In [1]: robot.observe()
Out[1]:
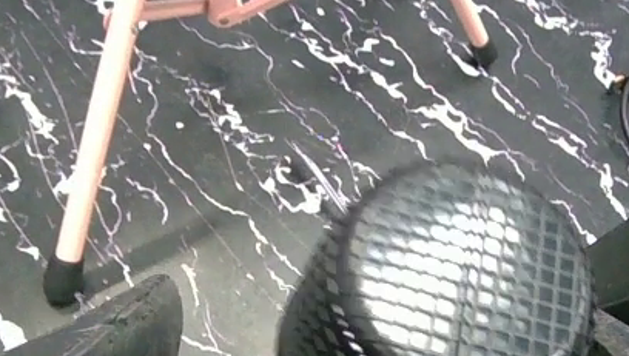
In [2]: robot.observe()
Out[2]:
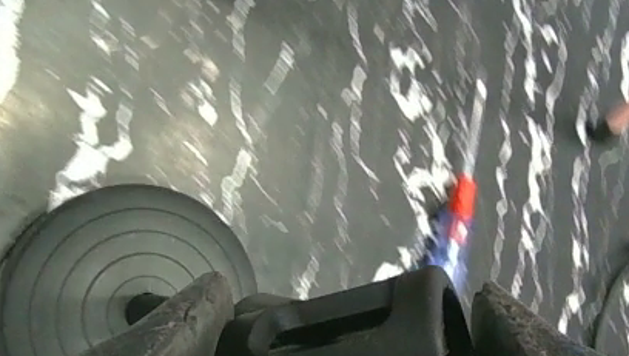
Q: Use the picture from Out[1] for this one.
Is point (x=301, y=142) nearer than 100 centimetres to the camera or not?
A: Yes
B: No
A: A: Yes
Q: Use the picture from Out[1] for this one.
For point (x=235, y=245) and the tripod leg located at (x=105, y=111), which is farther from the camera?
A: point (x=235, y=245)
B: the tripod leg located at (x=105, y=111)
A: A: point (x=235, y=245)
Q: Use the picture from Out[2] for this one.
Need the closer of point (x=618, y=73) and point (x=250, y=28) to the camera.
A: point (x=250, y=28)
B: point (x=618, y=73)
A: A: point (x=250, y=28)
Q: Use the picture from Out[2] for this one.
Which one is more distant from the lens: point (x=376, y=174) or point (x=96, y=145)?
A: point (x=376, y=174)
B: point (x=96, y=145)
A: A: point (x=376, y=174)
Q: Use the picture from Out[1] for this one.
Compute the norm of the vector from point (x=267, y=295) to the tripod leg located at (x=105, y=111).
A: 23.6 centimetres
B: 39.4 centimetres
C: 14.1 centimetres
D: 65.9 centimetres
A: C: 14.1 centimetres
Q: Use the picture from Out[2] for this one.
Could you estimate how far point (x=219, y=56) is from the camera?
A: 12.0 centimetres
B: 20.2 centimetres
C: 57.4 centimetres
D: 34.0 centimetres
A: D: 34.0 centimetres
